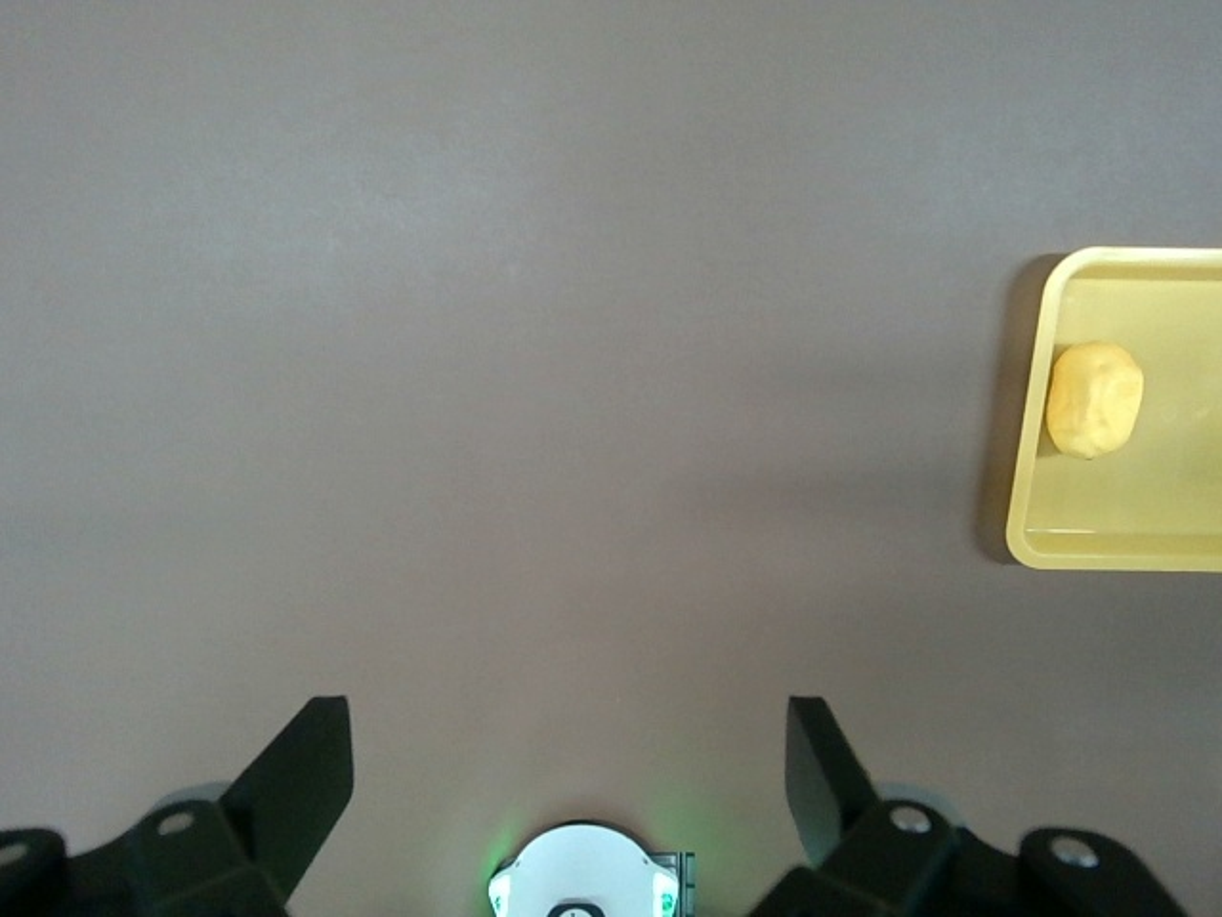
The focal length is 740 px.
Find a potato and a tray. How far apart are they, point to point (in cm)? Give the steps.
Potato: pixel (1096, 386), depth ≈ 56.6 cm
Tray: pixel (1138, 507), depth ≈ 61.7 cm
Offset across the image ≈ 11.8 cm
Depth offset = 61.7 − 56.6 = 5.1 cm
Distance = √(offset across the image² + depth offset²) = √(11.8² + 5.1²) = 12.9 cm
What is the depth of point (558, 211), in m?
0.572
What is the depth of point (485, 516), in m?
0.636
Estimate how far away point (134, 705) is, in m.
0.693
